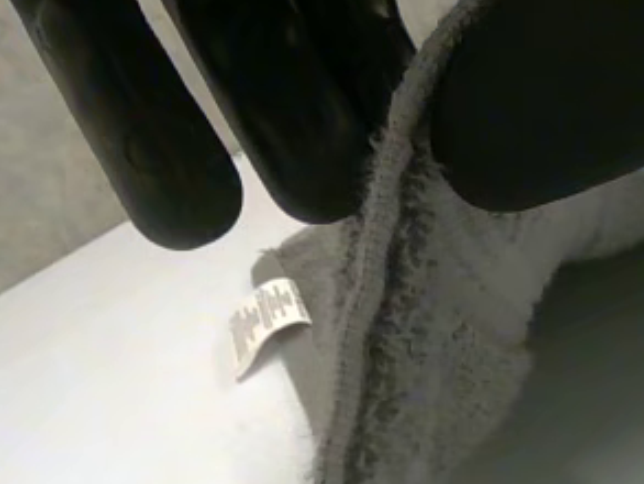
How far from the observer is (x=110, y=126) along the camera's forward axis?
0.127m

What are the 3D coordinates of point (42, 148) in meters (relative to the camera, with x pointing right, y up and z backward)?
(-0.211, 0.072, -0.684)

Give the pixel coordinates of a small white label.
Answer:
(269, 317)

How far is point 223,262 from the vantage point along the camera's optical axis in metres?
0.529

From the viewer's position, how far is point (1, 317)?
2.117ft

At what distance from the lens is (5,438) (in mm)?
472

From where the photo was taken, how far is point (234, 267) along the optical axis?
0.516 meters

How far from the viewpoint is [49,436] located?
17.66 inches

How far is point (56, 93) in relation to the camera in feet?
2.209

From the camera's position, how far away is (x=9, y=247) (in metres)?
0.701
